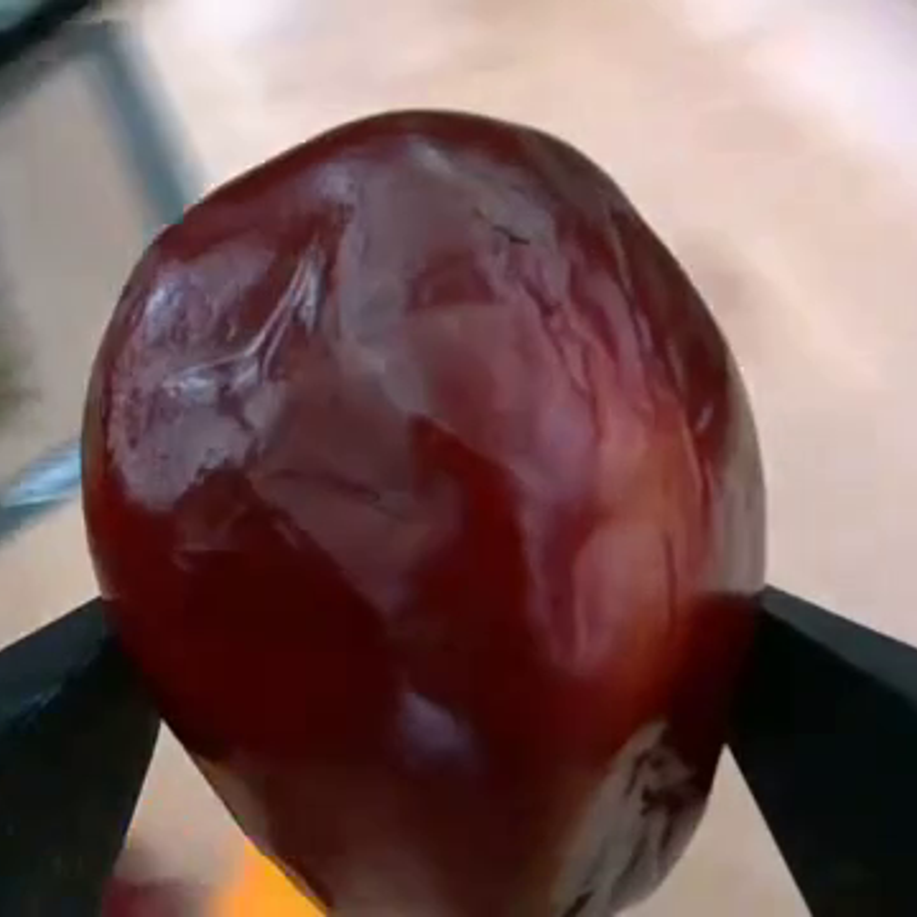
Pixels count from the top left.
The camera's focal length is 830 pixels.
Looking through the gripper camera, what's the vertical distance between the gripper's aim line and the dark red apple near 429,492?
up 30mm
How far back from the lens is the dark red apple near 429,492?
66mm
